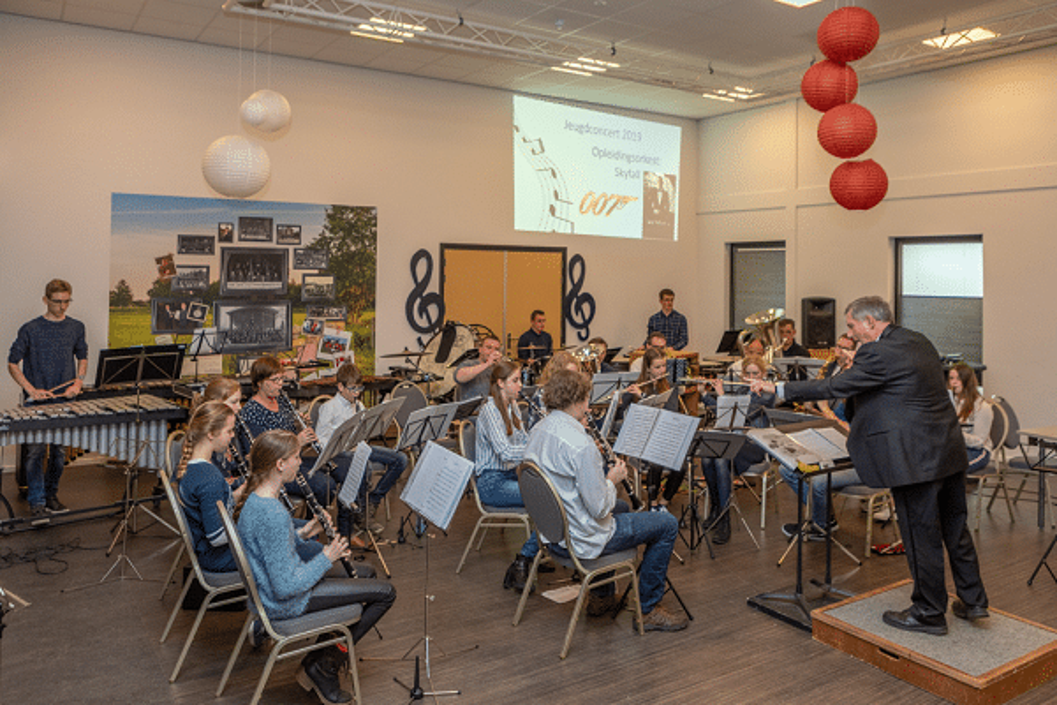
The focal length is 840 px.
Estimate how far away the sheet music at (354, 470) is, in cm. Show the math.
Edge pixels: (367, 443), (343, 505)
True span ≈ 34.9 cm
Span in the image = √((367 − 343)² + (505 − 443)²) = 66 px
Distance = focal length × true span / span in the image = 840 × 34.9 / 66 = 444.2 cm
